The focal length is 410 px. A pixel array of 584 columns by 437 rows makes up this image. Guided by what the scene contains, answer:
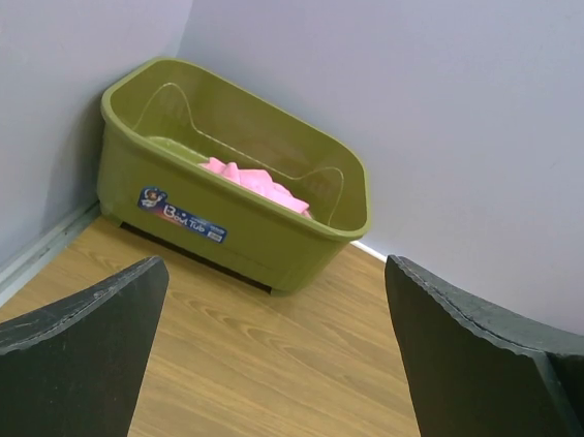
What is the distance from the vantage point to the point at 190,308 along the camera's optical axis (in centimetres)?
52.3

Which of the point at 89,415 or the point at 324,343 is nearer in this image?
the point at 89,415

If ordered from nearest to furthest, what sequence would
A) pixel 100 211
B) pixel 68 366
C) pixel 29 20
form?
pixel 68 366
pixel 29 20
pixel 100 211

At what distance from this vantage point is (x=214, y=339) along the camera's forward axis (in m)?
0.51

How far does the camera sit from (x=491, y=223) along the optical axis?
0.75 metres

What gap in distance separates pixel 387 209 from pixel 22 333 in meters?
0.74

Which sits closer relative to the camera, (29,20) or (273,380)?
(29,20)

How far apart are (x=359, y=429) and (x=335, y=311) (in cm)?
18.0

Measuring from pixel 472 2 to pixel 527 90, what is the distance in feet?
0.53

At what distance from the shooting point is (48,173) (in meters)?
0.48

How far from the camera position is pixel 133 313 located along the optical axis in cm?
12.1

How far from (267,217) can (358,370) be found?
268mm

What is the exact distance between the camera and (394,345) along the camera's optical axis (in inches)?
25.51

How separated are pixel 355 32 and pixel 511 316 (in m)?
0.62

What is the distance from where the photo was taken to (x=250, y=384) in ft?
1.59

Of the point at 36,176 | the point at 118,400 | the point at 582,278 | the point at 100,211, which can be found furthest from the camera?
the point at 582,278

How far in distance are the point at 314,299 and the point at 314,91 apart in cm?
34.7

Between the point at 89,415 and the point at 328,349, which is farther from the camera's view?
the point at 328,349

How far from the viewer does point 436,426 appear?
0.335 feet

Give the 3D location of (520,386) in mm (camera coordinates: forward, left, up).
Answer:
(64, -37, -27)

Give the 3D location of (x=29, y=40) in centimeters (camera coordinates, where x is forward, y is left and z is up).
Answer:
(33.6, 22.1, 14.9)

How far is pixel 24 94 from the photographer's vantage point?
365 millimetres

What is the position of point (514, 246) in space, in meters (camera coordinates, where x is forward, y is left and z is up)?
(0.770, -0.426, -0.054)
